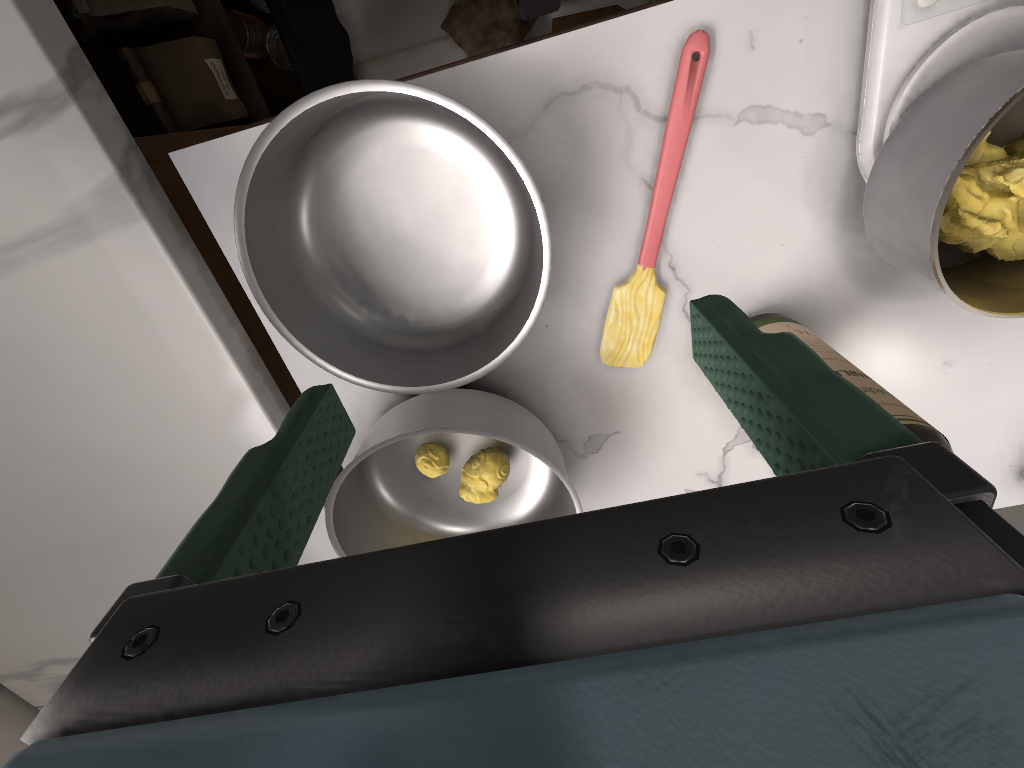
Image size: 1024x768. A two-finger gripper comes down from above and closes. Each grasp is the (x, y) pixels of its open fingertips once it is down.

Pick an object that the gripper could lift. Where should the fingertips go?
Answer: [[452, 467], [517, 469]]

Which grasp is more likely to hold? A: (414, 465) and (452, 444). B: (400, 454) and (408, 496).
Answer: A

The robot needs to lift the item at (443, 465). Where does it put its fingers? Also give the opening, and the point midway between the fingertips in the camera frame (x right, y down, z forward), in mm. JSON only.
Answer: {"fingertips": [[406, 449], [458, 458]], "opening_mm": 57, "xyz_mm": [-87, 77, 537]}

